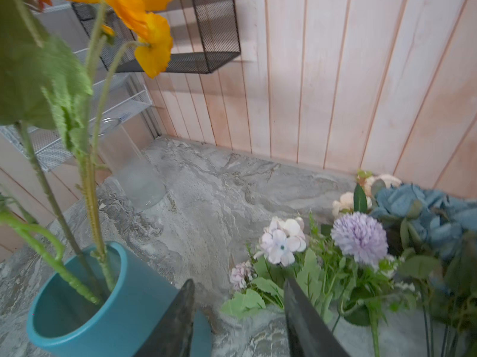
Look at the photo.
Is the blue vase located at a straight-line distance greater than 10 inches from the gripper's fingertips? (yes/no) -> no
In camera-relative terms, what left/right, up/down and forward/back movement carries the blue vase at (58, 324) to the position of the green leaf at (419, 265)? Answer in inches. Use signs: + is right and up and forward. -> +14.3, +0.0, +3.8
